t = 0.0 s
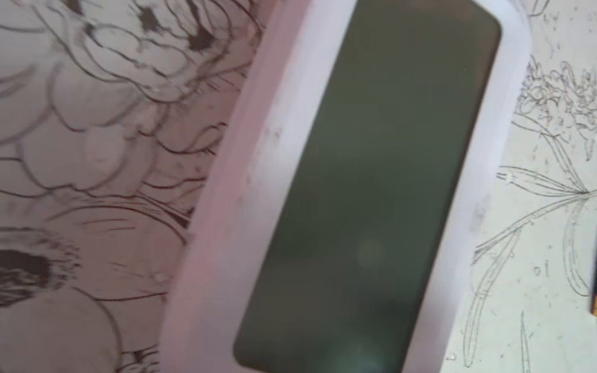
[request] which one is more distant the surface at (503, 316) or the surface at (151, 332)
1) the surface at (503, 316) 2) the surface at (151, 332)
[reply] 1
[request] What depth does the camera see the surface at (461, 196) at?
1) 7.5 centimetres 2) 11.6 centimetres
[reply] 2
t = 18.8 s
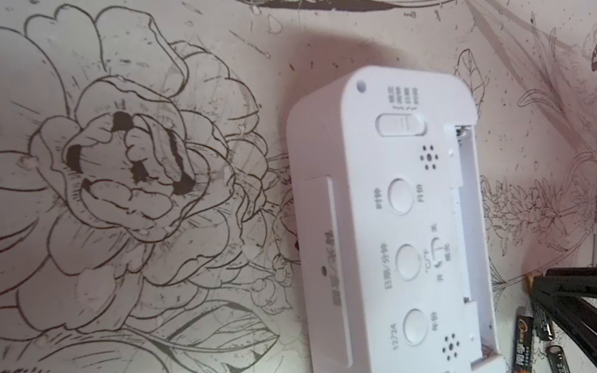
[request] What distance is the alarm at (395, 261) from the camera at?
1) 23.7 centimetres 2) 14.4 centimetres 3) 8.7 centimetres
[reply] 2
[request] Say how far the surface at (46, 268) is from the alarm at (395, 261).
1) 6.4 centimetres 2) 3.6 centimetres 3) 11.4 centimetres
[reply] 3
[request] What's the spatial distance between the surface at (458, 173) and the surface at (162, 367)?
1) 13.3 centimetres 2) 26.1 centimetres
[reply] 1
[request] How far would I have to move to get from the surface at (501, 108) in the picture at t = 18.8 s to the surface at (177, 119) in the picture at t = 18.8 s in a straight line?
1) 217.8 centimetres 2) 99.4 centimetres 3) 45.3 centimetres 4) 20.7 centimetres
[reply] 4
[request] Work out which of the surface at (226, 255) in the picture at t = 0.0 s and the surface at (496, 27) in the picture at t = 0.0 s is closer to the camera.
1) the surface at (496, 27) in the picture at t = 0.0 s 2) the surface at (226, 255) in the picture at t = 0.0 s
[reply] 2
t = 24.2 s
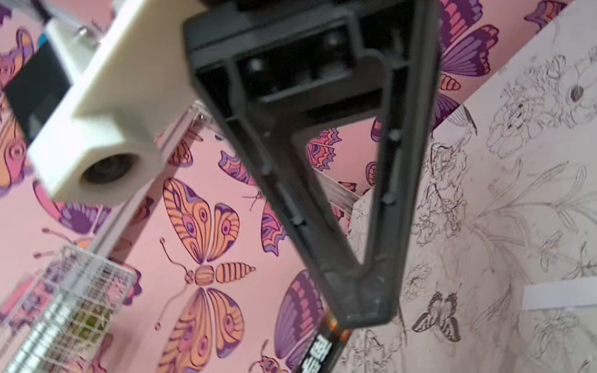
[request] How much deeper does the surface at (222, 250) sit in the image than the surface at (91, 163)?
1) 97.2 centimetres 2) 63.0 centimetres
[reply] 2
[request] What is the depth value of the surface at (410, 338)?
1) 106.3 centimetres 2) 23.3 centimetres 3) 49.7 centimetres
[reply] 3
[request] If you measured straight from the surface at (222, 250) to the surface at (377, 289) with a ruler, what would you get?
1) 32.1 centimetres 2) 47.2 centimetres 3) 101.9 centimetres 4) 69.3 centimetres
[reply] 4
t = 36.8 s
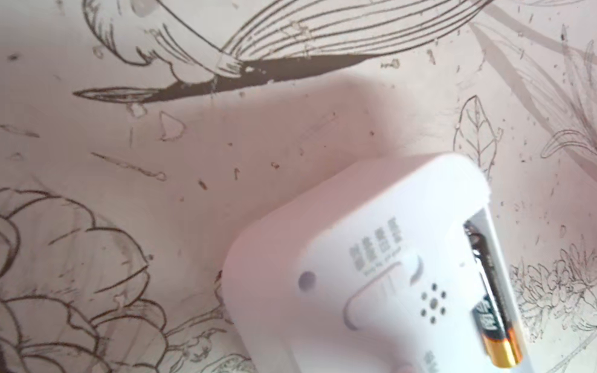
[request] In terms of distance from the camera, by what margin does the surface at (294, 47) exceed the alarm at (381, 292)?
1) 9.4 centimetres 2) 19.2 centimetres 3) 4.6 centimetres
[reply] 3
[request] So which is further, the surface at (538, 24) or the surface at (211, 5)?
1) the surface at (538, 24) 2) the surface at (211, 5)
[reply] 1
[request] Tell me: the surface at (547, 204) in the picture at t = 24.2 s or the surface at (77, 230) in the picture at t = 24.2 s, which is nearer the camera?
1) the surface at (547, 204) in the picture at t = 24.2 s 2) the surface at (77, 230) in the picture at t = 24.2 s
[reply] 1
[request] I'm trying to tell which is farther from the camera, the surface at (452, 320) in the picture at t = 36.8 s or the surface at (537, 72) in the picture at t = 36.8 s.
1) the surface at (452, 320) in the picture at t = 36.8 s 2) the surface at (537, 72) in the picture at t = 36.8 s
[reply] 2
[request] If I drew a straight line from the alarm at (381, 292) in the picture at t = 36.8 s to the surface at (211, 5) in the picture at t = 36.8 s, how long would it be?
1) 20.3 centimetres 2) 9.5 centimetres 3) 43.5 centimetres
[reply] 2
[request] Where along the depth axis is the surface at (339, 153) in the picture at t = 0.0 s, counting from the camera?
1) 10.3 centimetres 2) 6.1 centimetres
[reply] 1
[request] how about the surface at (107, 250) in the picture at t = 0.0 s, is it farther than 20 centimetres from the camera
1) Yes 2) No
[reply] 2
